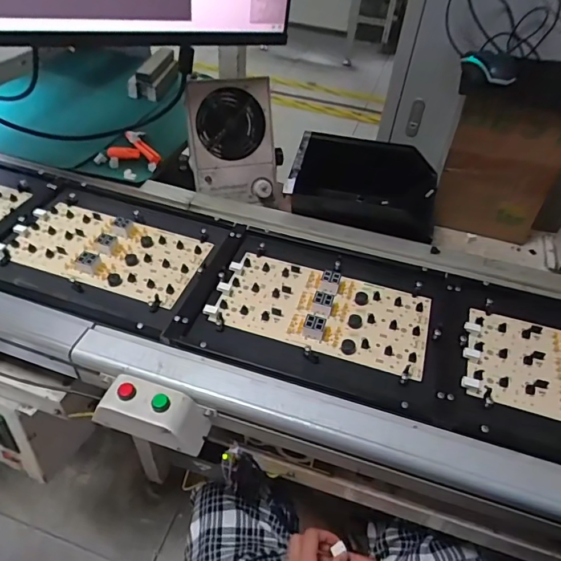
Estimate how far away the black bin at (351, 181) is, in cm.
73.9
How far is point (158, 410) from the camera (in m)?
0.45
